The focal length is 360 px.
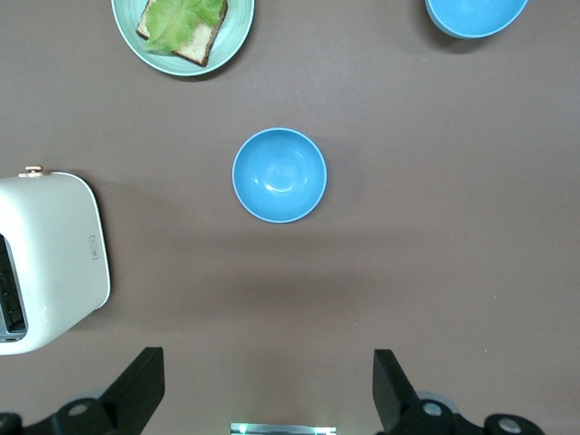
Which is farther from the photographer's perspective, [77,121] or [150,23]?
[77,121]

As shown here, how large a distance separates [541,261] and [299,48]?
1.665ft

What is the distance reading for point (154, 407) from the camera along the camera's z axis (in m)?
0.138

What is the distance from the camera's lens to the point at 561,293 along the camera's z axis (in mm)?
576

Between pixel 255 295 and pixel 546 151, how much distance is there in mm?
508

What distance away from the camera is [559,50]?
19.86 inches

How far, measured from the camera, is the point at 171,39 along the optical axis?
0.499 metres

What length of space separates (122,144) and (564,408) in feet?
2.877

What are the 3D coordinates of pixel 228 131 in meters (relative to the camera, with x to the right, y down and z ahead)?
(-0.095, -0.131, 0.546)

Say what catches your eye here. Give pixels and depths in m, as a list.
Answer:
- blue bowl [279,175]: 0.546 m

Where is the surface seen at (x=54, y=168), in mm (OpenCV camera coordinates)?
(-377, -78, 569)

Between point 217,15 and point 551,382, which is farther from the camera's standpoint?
point 551,382

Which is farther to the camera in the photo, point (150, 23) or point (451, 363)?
point (451, 363)

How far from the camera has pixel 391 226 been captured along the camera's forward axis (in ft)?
1.854

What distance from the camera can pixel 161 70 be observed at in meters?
0.510

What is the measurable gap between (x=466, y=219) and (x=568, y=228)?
6.38 inches

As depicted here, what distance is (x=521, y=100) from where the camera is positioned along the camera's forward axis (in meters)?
0.520

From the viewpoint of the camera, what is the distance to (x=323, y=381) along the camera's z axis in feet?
2.054
